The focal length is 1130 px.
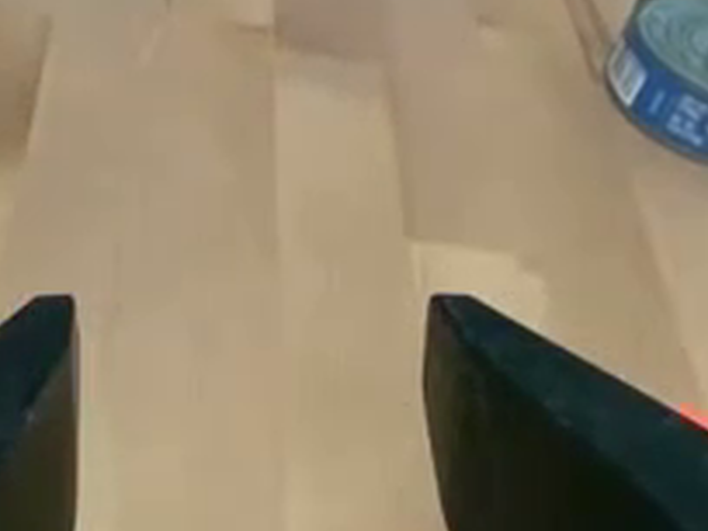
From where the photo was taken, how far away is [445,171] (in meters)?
0.456

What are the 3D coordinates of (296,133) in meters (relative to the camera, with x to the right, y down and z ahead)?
(-0.023, -0.052, 0.446)

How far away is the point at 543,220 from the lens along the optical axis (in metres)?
0.451

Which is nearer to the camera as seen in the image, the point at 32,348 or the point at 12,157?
the point at 32,348

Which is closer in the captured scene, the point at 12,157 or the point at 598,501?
the point at 598,501

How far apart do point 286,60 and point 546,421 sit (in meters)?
0.406

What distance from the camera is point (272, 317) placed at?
380 millimetres

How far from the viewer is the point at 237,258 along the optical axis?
1.288ft

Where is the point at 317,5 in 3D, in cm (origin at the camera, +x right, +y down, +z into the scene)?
(-1.7, -11.9, 51.0)

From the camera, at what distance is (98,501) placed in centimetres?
31.6

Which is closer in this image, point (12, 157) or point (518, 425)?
point (518, 425)

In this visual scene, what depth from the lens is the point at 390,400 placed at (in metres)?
0.371

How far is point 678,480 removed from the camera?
0.249 ft

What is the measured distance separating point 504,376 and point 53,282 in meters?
0.292

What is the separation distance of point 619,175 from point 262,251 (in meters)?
0.165

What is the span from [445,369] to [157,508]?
0.767 ft

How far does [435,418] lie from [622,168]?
0.397 m

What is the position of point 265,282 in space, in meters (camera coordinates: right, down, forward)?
(-0.031, 0.006, 0.389)

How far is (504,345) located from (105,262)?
292 millimetres

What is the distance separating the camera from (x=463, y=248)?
16.87 inches

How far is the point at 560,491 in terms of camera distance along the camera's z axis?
8.3 cm
